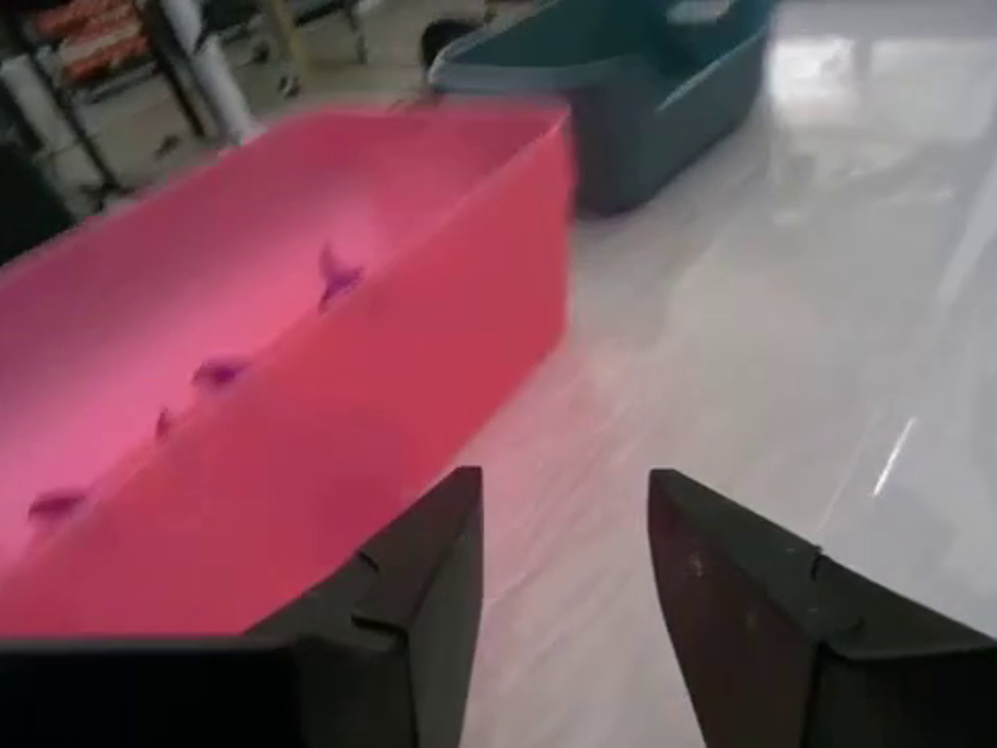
Prompt: For the TCP to reach the teal bin at (669, 48), what translation is needed in the TCP frame?
Response: Right 7.5 centimetres, up 9.9 centimetres, forward 29.6 centimetres.

Prompt: How far must the jaws travel forward to reach the level of the pink bin at (142, 343)?
Response: 11.4 centimetres.

Prompt: To center the gripper on the pink bin at (142, 343), go left or right?
Response: Left.

